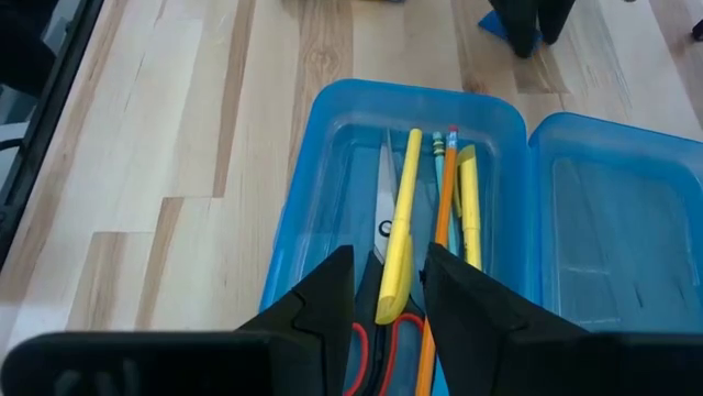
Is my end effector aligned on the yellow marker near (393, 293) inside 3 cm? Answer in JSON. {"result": false}
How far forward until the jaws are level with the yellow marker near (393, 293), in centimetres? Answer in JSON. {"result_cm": 7.4}
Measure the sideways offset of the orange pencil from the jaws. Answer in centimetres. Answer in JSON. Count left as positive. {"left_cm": -2.9}
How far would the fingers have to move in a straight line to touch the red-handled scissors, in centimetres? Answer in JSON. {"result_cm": 10.8}
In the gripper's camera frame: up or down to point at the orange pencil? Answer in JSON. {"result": "down"}
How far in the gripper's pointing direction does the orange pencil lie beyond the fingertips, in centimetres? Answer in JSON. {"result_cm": 5.9}
